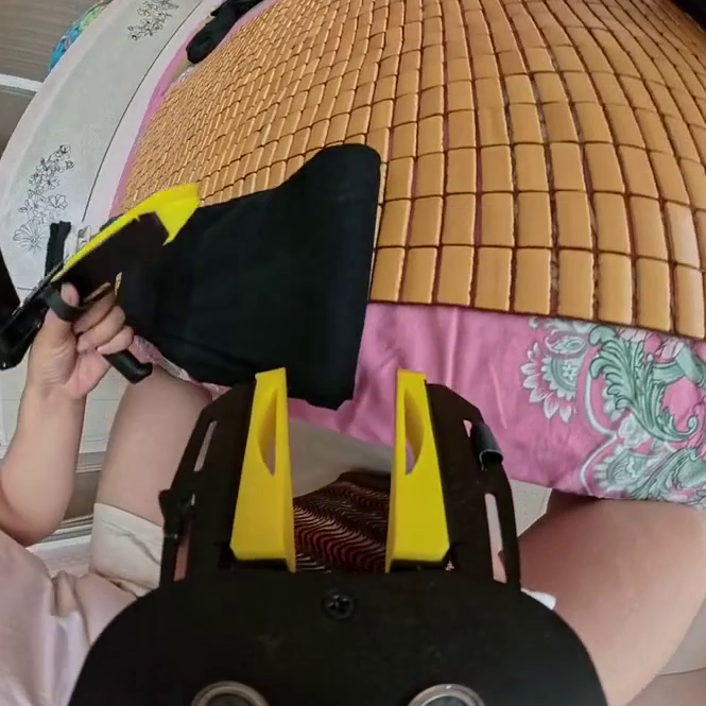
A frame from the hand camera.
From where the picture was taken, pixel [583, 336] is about 16.0 centimeters away.
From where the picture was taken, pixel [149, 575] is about 26.6 centimeters away.
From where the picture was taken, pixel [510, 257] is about 18.6 centimeters away.
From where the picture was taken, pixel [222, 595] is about 4.1 centimeters away.
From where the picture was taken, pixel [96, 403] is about 124.4 centimeters away.
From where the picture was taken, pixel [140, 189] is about 71.8 centimeters away.
